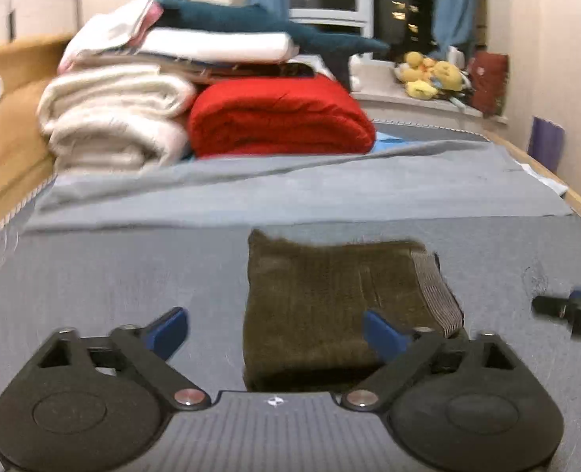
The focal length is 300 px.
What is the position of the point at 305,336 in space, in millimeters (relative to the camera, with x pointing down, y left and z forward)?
(122, -19, 341)

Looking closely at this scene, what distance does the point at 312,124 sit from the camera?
0.80 m

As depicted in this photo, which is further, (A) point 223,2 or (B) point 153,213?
(A) point 223,2

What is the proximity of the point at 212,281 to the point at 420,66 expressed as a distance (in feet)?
4.83

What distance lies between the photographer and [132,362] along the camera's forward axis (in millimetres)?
69

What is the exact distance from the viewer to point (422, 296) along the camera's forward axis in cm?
39.0

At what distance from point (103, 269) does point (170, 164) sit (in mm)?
406

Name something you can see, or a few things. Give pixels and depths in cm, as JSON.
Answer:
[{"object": "bed", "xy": [108, 272], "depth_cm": 49.5}]

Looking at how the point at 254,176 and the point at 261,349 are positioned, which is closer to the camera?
the point at 261,349

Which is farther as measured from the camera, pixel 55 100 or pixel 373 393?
pixel 55 100

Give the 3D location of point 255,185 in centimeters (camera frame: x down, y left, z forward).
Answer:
(-13.0, 8.8, 73.9)

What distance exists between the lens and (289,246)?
48.9 cm

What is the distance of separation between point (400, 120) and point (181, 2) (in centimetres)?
107.5

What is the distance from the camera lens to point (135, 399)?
5.3 centimetres

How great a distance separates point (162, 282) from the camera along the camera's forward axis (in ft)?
1.58

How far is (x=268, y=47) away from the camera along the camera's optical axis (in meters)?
0.75

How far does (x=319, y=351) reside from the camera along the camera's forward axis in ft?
1.06

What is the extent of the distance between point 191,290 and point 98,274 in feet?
0.71
